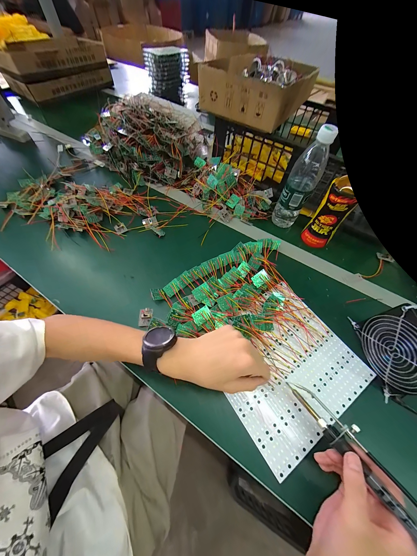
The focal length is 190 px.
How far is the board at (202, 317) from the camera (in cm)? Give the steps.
Opposite edges: (194, 321), (210, 311)
Actual size ≈ 3.7 cm
Apparent size = √((210 − 194)² + (321 − 311)²) = 19 px
Distance from the camera = focal length × actual size ÷ apparent size = 190 × 3.7 ÷ 19 = 37.0 cm
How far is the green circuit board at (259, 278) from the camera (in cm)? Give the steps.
Opposite edges: (253, 284), (267, 273)
Actual size ≈ 3.7 cm
Apparent size = √((267 − 253)² + (284 − 273)²) = 18 px
Distance from the camera = focal length × actual size ÷ apparent size = 190 × 3.7 ÷ 18 = 39.1 cm
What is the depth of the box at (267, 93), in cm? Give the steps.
Opposite edges: (199, 63), (306, 100)
Actual size ≈ 31.9 cm
Apparent size = √((306 − 199)² + (100 − 63)²) = 113 px
Distance from the camera = focal length × actual size ÷ apparent size = 190 × 31.9 ÷ 113 = 53.6 cm
